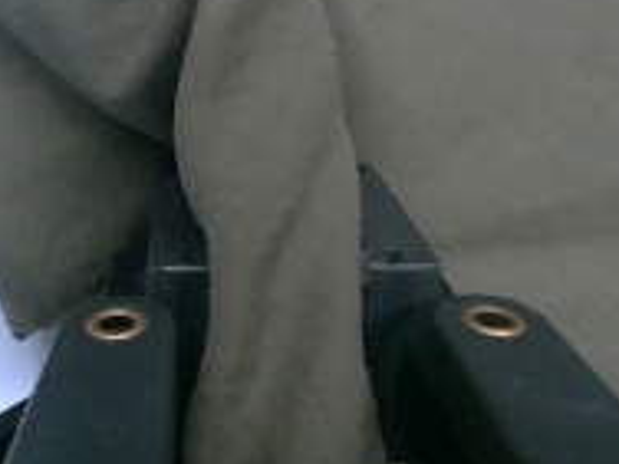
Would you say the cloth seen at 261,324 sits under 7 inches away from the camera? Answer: Yes
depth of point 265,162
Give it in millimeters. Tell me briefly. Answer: Relative to the camera, point 265,162 sits at a depth of 86 millimeters.
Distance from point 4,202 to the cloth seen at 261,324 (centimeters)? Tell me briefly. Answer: The distance of the cloth seen at 261,324 from point 4,202 is about 5.9 centimeters.
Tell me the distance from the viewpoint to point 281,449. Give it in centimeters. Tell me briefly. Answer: Point 281,449 sits 7.5 centimeters from the camera.
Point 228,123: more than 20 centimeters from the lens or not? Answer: No
